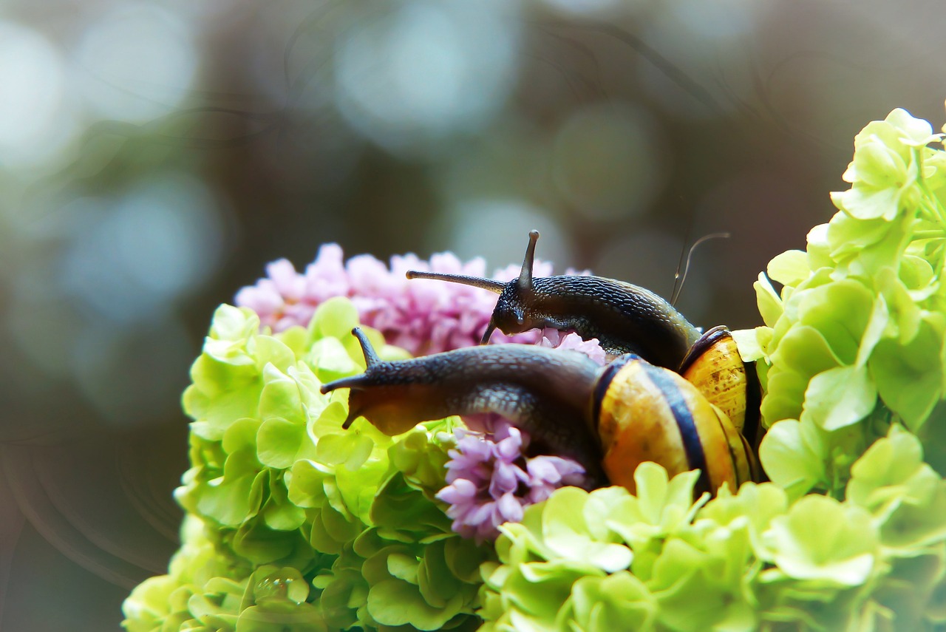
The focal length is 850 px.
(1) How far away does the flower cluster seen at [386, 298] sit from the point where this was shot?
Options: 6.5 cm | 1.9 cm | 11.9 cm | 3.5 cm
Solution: 11.9 cm
